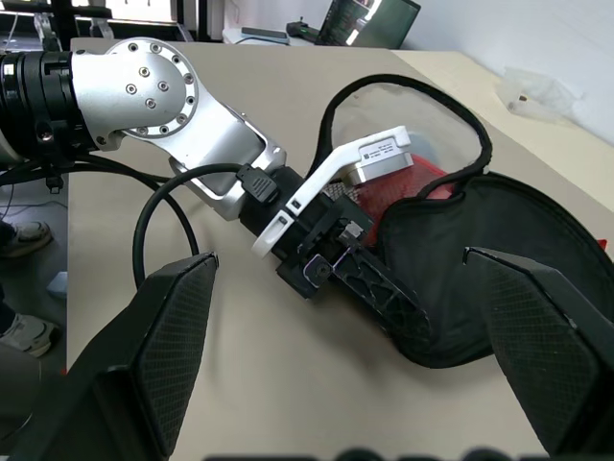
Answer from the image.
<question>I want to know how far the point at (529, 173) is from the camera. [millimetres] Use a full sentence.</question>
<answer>The picture puts the point at (529, 173) at a depth of 545 mm.</answer>
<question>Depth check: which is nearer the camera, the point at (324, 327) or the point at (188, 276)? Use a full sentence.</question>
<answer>Between the point at (324, 327) and the point at (188, 276), the one that comes first in depth is the point at (188, 276).</answer>
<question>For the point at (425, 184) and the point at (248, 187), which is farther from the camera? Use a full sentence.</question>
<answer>Measured from the camera, the farther of the point at (425, 184) and the point at (248, 187) is the point at (425, 184).</answer>
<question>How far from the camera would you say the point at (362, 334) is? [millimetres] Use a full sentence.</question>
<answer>The point at (362, 334) appears at a camera distance of 284 mm.</answer>
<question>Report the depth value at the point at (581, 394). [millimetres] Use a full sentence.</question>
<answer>Looking through the camera, the point at (581, 394) is about 61 mm away.</answer>
